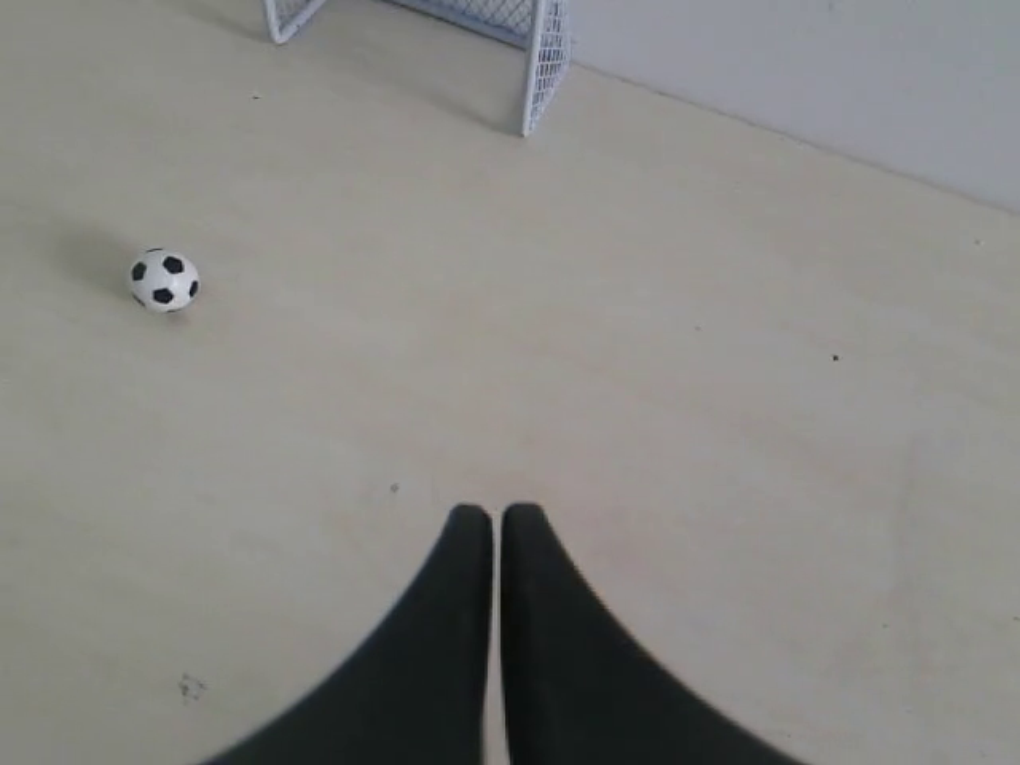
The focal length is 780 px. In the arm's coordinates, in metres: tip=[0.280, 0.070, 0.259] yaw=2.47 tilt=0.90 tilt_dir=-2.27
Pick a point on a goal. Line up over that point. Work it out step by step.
Goal: at (547, 27)
Going straight down, the gripper lands at: (462, 733)
Offset right in the image ≈ 0.035 m
Offset up in the image ≈ 0.396 m
Image right, in the arm's axes = (cos(yaw), sin(yaw)) = (cos(2.47), sin(2.47)) = (-0.783, 0.622)
Image up, in the arm's axes = (-sin(yaw), cos(yaw)) = (-0.622, -0.783)
Move = offset right × image right + offset up × image up = 0.035 × (-0.783, 0.622) + 0.396 × (-0.622, -0.783) = (-0.274, -0.288) m
Goal = tip + move = (0.280, 0.070) + (-0.274, -0.288) = (0.006, -0.218) m
Distance to move = √((-0.274)² + (-0.288)²) = 0.398 m
Lined up before moving (within 0.02 m)? 0.398 ≥ 0.02, so no
